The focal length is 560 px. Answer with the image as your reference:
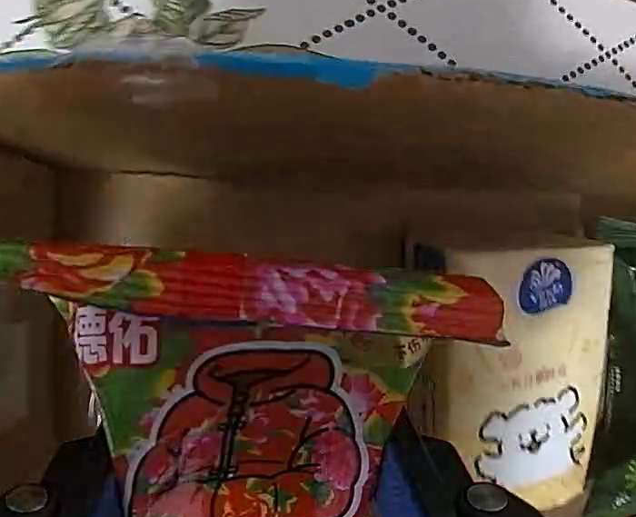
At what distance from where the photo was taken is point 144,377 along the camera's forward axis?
0.284ft

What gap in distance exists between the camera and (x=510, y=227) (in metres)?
0.198

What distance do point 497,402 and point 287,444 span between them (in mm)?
92

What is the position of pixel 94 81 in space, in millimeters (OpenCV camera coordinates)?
(-34, -27, 78)

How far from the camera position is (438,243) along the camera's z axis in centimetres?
16.7

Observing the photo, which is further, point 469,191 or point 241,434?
point 469,191

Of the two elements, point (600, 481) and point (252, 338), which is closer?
point (252, 338)

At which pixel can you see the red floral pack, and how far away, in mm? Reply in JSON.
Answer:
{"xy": [248, 445], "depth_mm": 91}

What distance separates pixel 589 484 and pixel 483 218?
0.117m

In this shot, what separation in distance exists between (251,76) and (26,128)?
0.057 m

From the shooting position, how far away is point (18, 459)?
143mm

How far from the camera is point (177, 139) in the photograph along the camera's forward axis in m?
0.122

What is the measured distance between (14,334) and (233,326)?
8.9 centimetres

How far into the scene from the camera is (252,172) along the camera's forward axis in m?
0.167

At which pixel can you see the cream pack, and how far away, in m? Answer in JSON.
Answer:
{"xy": [530, 382], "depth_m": 0.162}

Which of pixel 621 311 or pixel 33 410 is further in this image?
pixel 621 311

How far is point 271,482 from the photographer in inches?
3.64

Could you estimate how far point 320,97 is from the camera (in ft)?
0.296

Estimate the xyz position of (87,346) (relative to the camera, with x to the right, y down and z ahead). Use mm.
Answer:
(-37, 15, 84)
